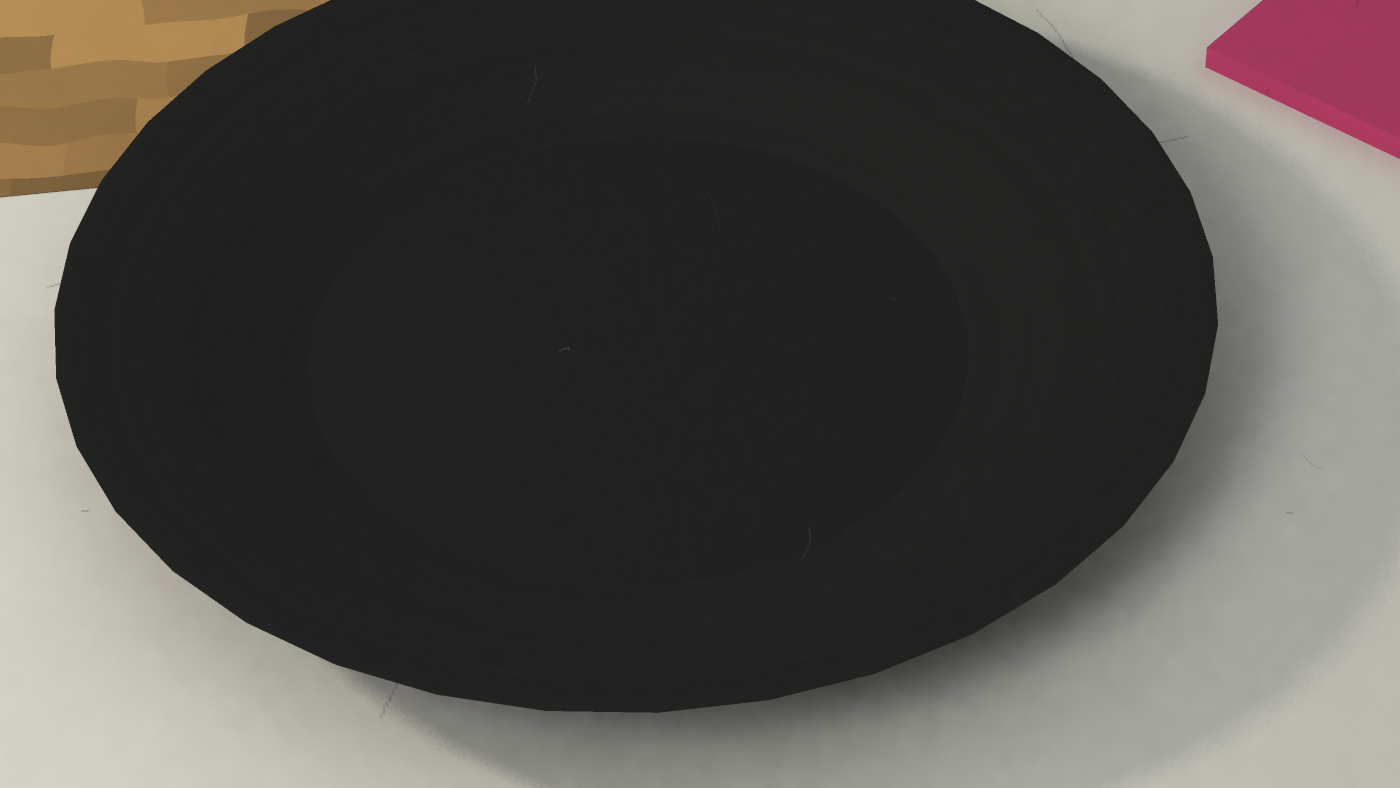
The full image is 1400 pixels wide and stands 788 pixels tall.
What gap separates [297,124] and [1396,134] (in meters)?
0.272

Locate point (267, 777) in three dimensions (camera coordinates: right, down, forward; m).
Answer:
(-0.093, 0.082, 0.869)

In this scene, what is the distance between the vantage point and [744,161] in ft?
3.307

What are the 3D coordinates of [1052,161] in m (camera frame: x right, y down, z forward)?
(0.086, -0.056, 0.986)

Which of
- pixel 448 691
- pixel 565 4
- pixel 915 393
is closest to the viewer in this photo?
pixel 448 691

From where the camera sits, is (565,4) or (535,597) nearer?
(535,597)

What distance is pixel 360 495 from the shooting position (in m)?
0.924

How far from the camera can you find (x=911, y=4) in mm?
1023

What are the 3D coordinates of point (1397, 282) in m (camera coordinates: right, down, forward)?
(0.168, -0.027, 0.977)

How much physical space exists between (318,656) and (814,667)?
105 millimetres

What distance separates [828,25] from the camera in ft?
3.365

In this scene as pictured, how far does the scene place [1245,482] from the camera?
928 mm

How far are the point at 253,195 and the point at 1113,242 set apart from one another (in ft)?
0.685

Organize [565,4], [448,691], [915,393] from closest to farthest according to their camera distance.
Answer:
[448,691] < [915,393] < [565,4]

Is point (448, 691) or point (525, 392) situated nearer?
point (448, 691)

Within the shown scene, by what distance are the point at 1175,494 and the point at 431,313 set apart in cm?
18.3

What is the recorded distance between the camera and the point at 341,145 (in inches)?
39.55

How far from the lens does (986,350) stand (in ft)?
3.130

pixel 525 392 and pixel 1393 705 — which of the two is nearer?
pixel 1393 705

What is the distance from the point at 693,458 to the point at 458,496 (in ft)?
0.179

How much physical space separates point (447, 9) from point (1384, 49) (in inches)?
9.38

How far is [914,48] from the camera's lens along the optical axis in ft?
3.337

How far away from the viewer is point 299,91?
100.9cm
